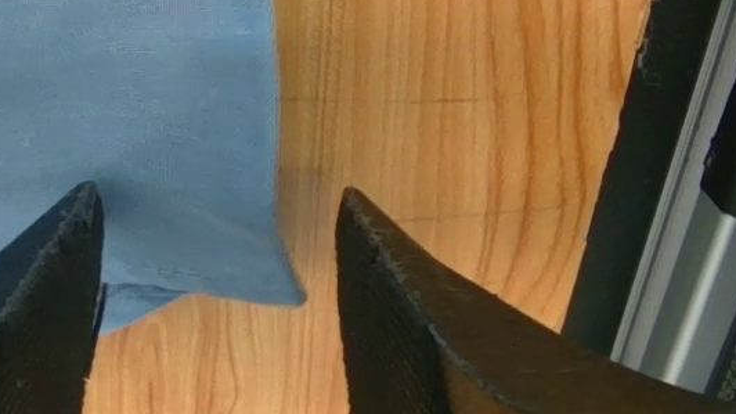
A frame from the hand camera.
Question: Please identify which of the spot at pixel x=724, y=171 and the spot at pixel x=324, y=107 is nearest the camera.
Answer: The spot at pixel x=324, y=107.

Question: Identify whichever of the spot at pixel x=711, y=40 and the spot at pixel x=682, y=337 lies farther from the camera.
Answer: The spot at pixel x=682, y=337.

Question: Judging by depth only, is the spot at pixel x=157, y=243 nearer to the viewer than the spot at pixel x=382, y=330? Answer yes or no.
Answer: No.

